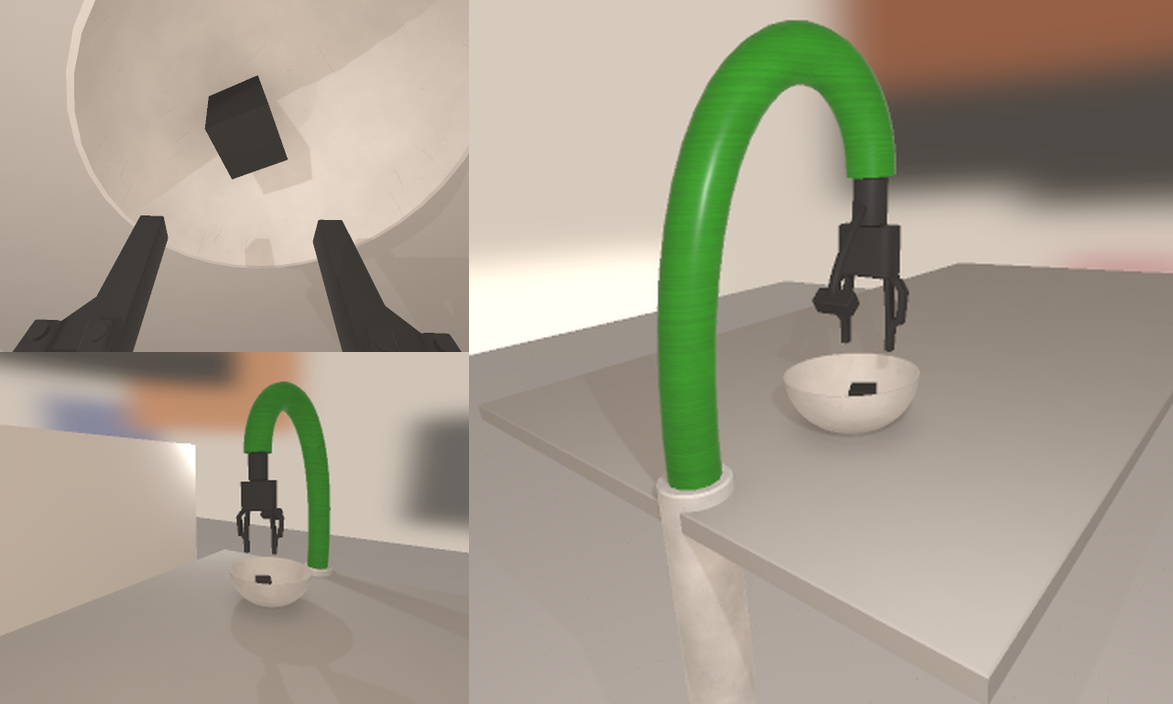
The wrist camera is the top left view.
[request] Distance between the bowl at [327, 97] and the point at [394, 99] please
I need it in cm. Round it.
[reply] Somewhere around 4 cm.
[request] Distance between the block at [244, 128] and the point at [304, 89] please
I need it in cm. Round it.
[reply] Somewhere around 7 cm.
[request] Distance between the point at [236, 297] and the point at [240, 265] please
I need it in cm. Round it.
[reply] Somewhere around 21 cm.
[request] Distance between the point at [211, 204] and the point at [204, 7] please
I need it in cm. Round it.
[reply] Somewhere around 13 cm.
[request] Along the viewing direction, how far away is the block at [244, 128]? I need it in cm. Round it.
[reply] The block at [244, 128] sits about 15 cm away.
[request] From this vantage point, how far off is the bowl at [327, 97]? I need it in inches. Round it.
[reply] Somewhere near 8 in.
